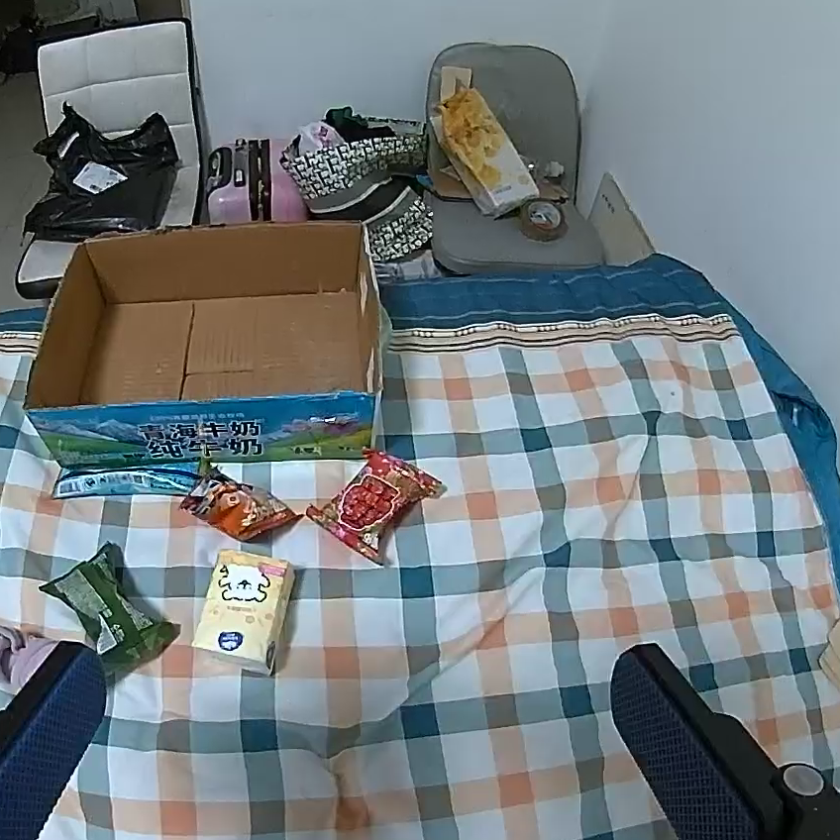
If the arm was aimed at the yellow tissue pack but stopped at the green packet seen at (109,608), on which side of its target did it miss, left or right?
left

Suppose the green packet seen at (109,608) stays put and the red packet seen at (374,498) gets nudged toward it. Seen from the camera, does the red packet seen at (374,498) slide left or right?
left

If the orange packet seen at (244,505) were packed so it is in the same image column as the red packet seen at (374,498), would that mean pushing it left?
no

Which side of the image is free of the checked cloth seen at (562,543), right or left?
left

